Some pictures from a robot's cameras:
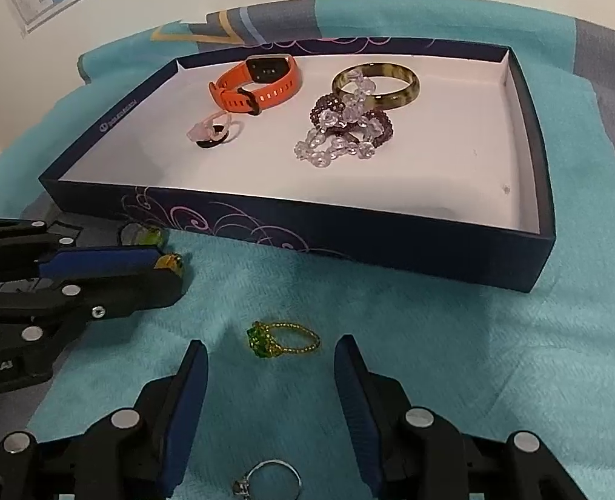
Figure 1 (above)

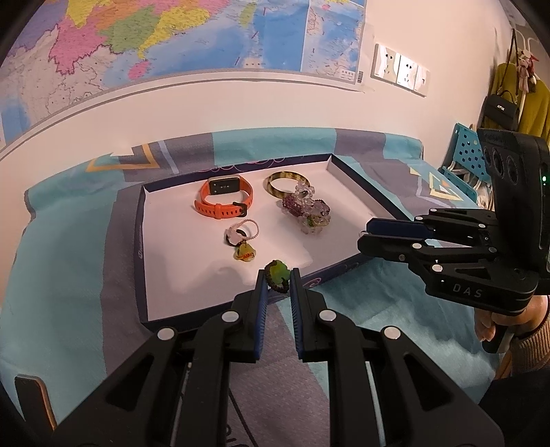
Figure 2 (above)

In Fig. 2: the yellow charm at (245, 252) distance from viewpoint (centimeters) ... 20.0
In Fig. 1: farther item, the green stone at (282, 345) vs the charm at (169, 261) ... charm
